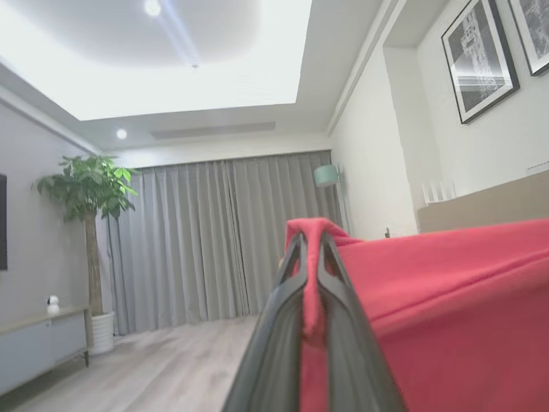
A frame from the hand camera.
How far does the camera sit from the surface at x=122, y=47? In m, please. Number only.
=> 2.31
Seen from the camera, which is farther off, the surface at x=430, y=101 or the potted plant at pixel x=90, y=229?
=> potted plant at pixel x=90, y=229
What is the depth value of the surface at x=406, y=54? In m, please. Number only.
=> 2.04
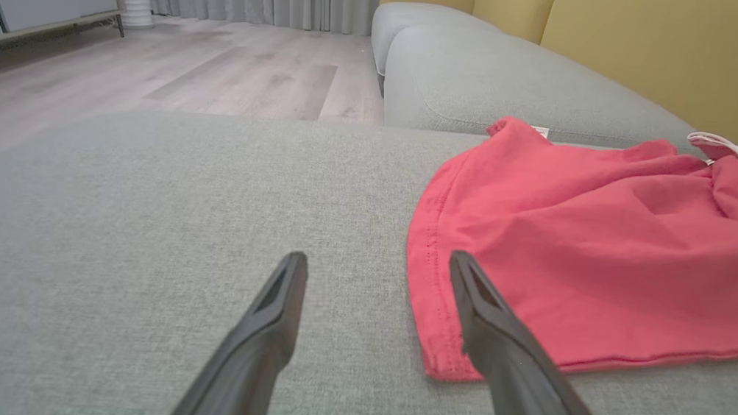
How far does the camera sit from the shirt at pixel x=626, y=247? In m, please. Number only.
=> 0.18
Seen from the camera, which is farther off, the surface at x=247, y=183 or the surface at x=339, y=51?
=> surface at x=339, y=51
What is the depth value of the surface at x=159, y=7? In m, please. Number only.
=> 3.26
